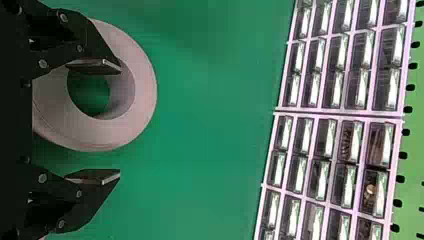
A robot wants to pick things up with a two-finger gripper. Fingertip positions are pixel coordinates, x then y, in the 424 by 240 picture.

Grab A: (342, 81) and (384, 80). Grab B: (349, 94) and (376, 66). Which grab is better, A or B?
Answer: A

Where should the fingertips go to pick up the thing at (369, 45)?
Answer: [[345, 74], [382, 72]]

